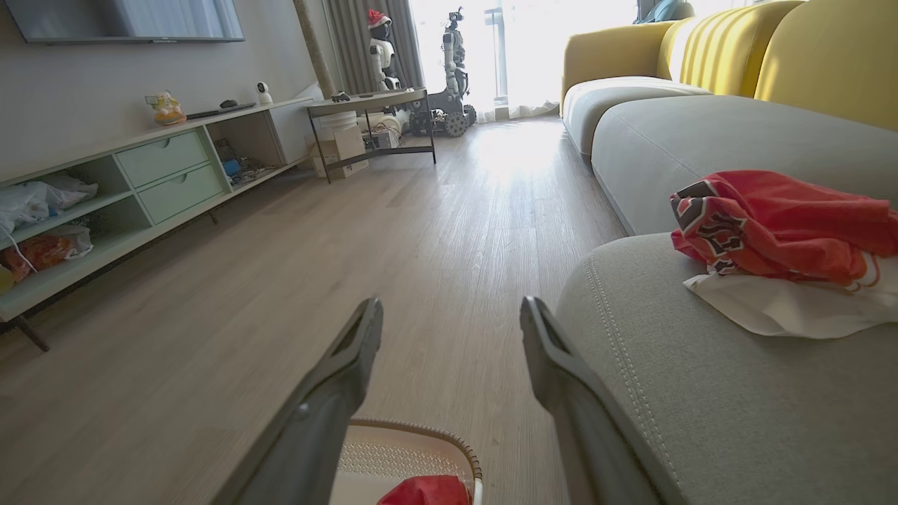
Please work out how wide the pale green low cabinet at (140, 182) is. Approx. 14.9 cm.
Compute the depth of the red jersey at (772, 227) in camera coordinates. Approx. 27.6 cm.
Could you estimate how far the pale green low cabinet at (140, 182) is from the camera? Approx. 136.7 cm.
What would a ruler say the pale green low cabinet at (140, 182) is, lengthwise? Approx. 35.1 cm.
